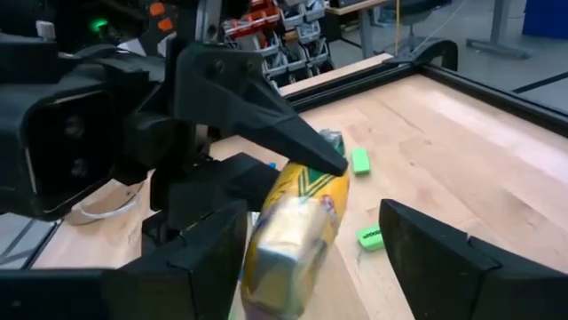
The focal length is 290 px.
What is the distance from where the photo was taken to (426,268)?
0.077 m

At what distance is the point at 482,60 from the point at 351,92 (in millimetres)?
2563

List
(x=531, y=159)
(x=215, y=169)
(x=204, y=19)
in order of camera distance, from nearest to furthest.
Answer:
1. (x=204, y=19)
2. (x=215, y=169)
3. (x=531, y=159)

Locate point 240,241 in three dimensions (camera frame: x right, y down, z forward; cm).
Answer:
(-1.4, 2.5, 9.3)

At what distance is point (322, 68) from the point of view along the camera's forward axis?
2.211 metres

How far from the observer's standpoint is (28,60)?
0.098 meters

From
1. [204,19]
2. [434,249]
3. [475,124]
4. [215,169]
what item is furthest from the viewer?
[475,124]

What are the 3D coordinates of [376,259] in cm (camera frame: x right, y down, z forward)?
(8.8, 9.2, 27.5)

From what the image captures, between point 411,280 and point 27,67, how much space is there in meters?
0.143

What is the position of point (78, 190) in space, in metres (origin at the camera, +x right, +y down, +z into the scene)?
(-0.087, 0.012, 0.120)

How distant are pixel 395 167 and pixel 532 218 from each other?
0.483 ft

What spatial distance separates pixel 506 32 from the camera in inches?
105.79

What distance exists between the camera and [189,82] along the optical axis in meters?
0.114

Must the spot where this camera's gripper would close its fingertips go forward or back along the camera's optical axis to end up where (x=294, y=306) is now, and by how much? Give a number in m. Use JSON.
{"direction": "back", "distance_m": 0.019}

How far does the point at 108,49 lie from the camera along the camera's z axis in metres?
0.149

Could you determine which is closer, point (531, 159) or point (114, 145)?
point (114, 145)

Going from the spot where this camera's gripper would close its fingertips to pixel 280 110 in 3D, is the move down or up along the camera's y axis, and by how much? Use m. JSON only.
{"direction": "up", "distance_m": 0.042}

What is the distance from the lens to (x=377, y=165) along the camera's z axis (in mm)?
387

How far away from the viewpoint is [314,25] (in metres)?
2.035

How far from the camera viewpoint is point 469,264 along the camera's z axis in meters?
0.062

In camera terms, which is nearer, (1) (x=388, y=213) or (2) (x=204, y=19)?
(1) (x=388, y=213)

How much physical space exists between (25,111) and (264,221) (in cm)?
8.6

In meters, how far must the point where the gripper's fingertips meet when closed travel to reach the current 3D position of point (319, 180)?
0.013

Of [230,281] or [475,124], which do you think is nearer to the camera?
[230,281]

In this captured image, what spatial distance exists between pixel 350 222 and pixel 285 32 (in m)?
2.040

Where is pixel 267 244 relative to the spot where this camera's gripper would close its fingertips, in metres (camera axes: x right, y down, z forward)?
(-0.016, 0.007, -0.019)

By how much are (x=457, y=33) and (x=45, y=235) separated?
3.657 m
